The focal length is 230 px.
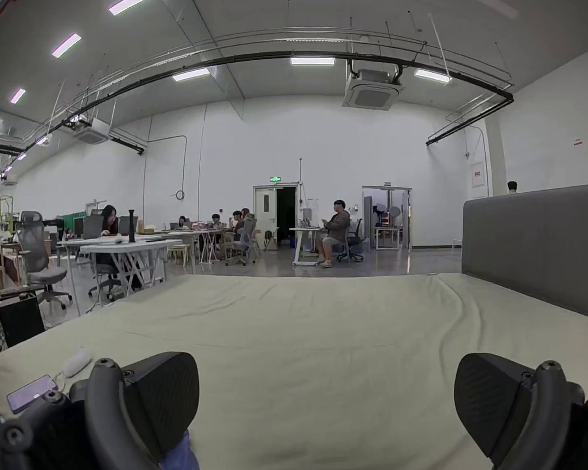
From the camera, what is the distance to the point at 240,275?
3801mm

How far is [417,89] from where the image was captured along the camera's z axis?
570.1 cm

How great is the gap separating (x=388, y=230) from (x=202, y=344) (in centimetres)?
734.0

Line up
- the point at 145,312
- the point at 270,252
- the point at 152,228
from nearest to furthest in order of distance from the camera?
the point at 145,312 → the point at 152,228 → the point at 270,252

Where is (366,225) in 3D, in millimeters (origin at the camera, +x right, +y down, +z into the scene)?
(2291, -305, 7061)

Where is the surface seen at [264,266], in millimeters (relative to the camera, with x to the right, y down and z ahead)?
(-593, 630, 4535)

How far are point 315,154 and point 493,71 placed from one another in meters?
6.014

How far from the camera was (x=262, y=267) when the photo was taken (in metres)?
4.438

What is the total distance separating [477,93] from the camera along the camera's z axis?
4864 millimetres

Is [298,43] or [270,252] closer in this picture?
[298,43]

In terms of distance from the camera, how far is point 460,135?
6506mm

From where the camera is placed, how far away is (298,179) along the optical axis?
7.161 m

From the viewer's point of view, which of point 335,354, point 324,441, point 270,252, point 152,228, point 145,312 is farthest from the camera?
point 270,252

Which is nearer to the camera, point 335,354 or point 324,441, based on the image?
point 324,441

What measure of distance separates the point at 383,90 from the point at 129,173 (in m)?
9.062

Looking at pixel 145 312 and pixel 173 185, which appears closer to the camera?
pixel 145 312

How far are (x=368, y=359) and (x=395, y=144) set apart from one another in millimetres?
7875

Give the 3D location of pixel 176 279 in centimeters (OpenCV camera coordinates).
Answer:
(-76.5, 28.1, 136.3)

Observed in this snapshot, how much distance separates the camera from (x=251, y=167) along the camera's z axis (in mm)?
7242

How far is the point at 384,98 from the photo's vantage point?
3697 millimetres

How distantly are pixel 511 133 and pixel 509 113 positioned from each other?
0.731m

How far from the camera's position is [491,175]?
17.594 feet

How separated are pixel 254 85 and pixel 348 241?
226.46 inches
